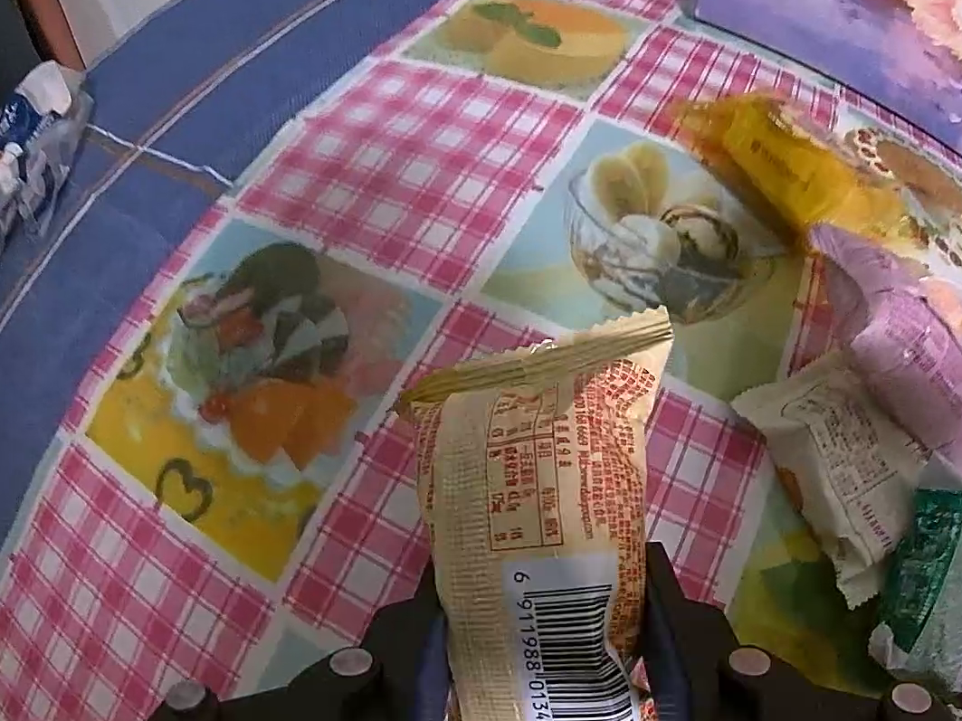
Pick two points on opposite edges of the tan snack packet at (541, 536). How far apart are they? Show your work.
Physical size ≈ 3.9 cm
Edge pixels: (430, 532), (645, 540)
Apparent size = √((645 − 430)² + (540 − 532)²) = 215 px
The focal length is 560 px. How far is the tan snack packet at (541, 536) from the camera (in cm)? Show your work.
Distance from the camera = focal length × physical size ÷ apparent size = 560 × 3.9 ÷ 215 = 10.2 cm
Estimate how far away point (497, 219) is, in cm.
21.6
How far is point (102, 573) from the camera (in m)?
0.154
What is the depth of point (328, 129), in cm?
23.6
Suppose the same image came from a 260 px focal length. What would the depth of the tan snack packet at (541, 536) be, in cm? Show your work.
Distance from the camera = focal length × physical size ÷ apparent size = 260 × 3.9 ÷ 215 = 4.7 cm
